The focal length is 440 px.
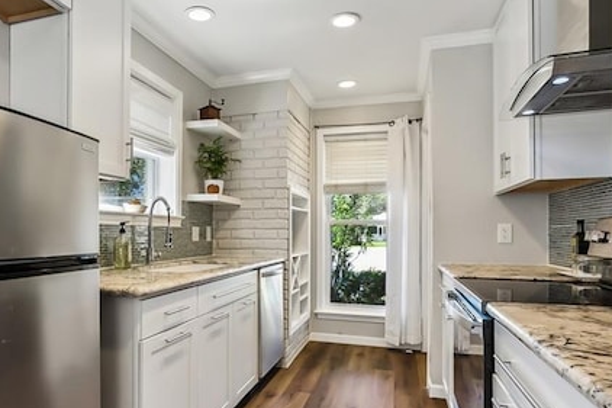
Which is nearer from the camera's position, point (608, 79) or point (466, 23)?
point (608, 79)

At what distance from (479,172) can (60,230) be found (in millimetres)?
2635

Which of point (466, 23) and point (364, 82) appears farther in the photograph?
point (364, 82)

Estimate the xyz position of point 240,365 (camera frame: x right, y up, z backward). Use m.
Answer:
(-0.42, -1.01, -2.64)

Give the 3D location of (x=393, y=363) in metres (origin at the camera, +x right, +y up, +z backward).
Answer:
(0.74, -1.39, -3.80)

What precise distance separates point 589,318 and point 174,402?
1561 mm

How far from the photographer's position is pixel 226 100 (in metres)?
3.82

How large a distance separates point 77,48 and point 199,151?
5.91 feet

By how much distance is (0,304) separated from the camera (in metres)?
1.03

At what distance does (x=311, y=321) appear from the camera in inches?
177

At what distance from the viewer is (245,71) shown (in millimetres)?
3679

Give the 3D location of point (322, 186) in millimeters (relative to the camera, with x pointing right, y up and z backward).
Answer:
(146, 165, -4570)

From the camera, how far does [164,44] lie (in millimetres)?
2984

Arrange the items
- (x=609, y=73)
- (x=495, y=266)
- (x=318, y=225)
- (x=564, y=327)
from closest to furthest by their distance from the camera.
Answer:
(x=564, y=327), (x=609, y=73), (x=495, y=266), (x=318, y=225)

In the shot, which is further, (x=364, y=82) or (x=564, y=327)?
(x=364, y=82)

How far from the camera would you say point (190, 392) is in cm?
197

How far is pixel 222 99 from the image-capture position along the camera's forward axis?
12.6ft

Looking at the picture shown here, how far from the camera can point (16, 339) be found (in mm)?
1070

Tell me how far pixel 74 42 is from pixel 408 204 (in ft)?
10.5

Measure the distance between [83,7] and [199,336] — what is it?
1.56 m

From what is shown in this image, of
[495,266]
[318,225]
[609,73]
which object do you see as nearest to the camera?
[609,73]

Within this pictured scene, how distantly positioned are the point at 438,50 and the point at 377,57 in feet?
1.56

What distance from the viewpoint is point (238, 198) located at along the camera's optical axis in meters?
3.74
